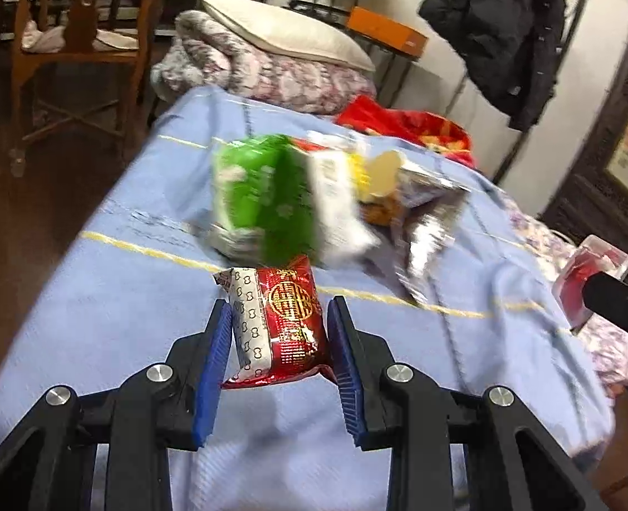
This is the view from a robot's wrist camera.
I need the actual distance from point x=523, y=222 to the red snack packet at x=280, y=327, not the on-screen one. (Unit: m) 1.15 m
Which is the more distant of point x=470, y=330 and point x=366, y=384? point x=470, y=330
Point to a crinkled foil bag. x=420, y=249
How far does point x=362, y=113 lie from the point of view of this shot? (Unit: m) 1.12 m
Point to a blue blanket, then give the depth in m. x=113, y=322, 0.15 m
